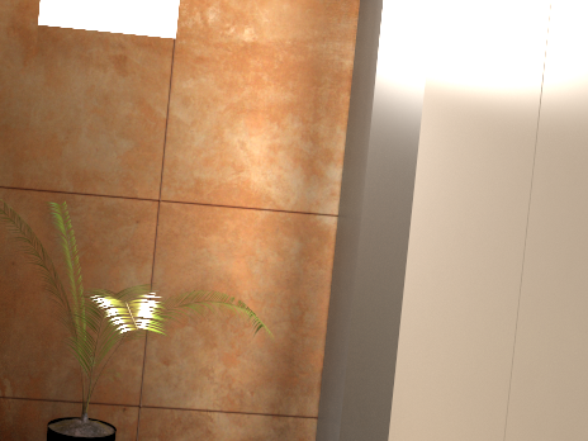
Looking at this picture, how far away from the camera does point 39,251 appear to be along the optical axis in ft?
15.8

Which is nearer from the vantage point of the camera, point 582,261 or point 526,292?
point 582,261

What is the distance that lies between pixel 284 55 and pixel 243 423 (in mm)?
1656

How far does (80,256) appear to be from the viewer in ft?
15.9

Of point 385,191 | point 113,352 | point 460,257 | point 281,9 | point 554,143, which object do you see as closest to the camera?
point 554,143

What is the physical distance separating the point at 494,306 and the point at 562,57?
2.10 feet

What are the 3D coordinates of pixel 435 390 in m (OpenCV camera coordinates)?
(0.38, 0.47, 3.19)

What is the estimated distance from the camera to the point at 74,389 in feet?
16.1

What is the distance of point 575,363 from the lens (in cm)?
244

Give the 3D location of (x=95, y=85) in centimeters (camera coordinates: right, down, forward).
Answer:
(-86, -58, 479)

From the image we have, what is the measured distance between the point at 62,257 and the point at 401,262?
1.62 metres

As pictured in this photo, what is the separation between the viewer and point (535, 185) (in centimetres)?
267

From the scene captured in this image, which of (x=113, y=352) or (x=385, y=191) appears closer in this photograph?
(x=385, y=191)

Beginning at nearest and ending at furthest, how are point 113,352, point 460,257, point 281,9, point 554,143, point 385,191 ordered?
point 554,143, point 460,257, point 385,191, point 113,352, point 281,9

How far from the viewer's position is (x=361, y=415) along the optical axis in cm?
418

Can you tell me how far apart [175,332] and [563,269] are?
273 cm

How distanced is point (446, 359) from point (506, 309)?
39cm

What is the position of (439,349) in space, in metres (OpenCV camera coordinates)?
(0.39, 0.35, 3.19)

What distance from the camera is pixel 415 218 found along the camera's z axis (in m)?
3.45

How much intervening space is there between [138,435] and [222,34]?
181 cm

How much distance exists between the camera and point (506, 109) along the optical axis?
2.86 metres

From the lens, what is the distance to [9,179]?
4752mm

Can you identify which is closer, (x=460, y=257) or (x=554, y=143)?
(x=554, y=143)
